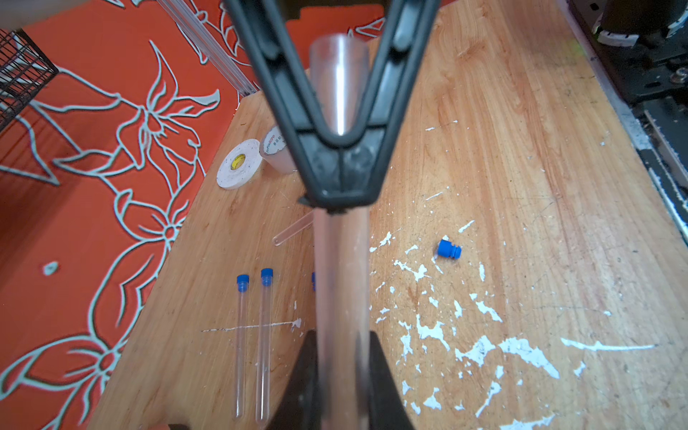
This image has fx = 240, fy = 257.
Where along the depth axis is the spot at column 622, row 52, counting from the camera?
Somewhere near 10.3 in.
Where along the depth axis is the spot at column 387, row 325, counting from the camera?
Somewhere near 9.7 in.
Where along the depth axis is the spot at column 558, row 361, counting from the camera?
Somewhere near 7.1 in.
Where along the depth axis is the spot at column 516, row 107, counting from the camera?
Somewhere near 11.6 in.
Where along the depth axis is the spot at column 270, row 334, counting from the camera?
Somewhere near 11.9 in.
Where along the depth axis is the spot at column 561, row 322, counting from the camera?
Somewhere near 7.5 in.
